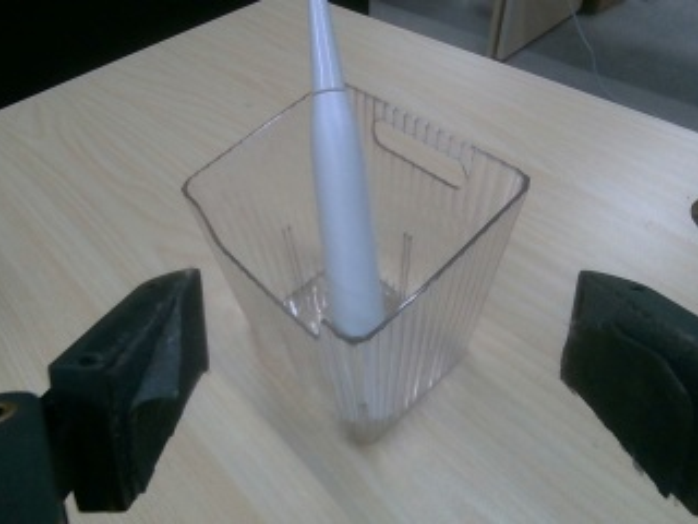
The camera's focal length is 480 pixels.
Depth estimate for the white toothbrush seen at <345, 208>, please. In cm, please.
20.6 centimeters

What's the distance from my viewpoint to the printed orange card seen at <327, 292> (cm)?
not visible

